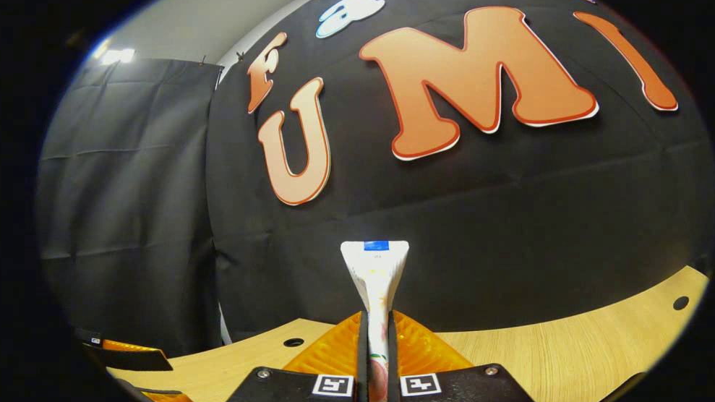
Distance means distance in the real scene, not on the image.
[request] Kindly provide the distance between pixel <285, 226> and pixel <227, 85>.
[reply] About 837 mm
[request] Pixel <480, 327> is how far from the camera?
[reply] About 332 mm
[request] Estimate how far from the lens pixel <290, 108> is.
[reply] About 556 mm
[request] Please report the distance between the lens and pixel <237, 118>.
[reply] About 752 mm
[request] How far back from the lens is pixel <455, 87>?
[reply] About 301 mm
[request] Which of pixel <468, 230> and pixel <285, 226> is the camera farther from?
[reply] Pixel <285, 226>
